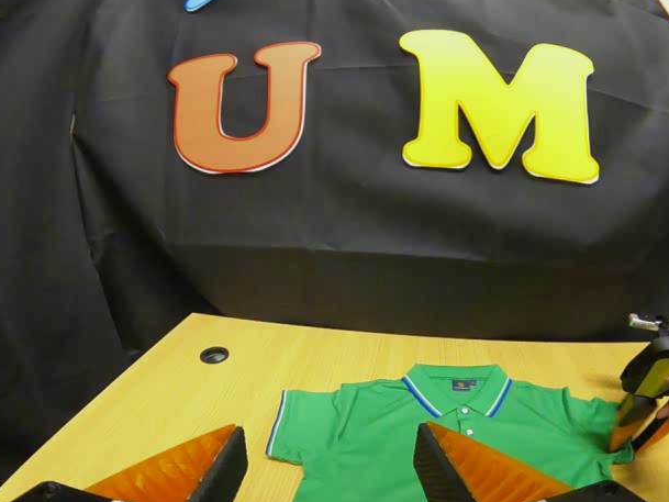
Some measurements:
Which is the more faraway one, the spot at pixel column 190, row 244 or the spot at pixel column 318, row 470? The spot at pixel column 190, row 244
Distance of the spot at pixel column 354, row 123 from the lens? 0.58 meters
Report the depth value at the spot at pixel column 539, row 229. 0.55 meters
